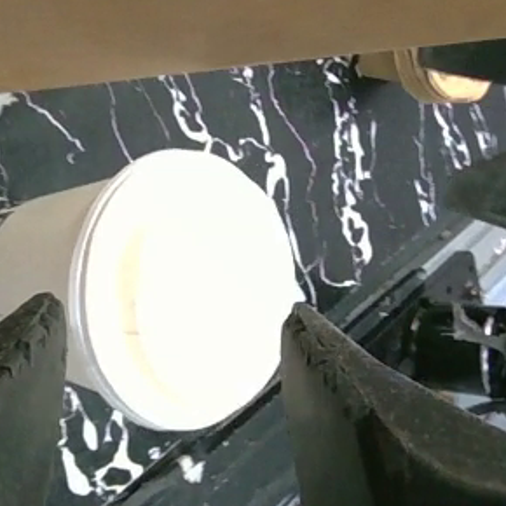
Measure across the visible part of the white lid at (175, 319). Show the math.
Physical size ≈ 8.6 cm
Opposite edges: (147, 425), (219, 159)
Size in pixels = sqrt((219 - 147)^2 + (425 - 159)^2) = 276 px
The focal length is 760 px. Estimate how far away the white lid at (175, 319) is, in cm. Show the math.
Distance = focal length * physical size / size in pixels = 760 * 8.6 / 276 = 23.7 cm
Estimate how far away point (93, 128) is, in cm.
35.5
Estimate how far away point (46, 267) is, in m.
0.23
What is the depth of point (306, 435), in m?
0.12
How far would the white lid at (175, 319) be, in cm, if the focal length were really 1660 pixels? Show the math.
Distance = focal length * physical size / size in pixels = 1660 * 8.6 / 276 = 51.7 cm
